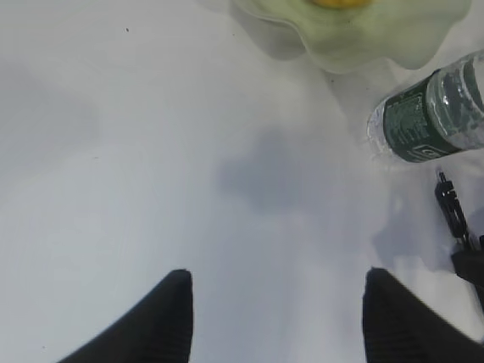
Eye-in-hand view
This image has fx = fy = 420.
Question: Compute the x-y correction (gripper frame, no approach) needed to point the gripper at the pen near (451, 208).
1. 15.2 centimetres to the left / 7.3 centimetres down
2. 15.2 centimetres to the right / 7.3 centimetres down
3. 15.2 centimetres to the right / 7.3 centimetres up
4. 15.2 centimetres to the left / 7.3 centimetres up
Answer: 2. 15.2 centimetres to the right / 7.3 centimetres down

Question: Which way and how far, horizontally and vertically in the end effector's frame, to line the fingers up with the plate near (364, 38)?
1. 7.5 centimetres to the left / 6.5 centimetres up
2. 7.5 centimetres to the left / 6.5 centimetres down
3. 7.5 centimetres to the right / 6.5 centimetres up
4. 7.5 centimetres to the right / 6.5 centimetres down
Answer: 3. 7.5 centimetres to the right / 6.5 centimetres up

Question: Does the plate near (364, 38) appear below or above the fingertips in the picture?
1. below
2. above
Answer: 2. above

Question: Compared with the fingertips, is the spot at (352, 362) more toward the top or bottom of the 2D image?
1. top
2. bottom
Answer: 2. bottom

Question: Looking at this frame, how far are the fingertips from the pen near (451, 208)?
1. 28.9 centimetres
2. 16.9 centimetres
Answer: 1. 28.9 centimetres

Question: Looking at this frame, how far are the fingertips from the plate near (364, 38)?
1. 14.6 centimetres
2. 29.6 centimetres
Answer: 2. 29.6 centimetres

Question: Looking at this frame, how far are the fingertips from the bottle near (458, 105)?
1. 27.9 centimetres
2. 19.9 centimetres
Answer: 2. 19.9 centimetres

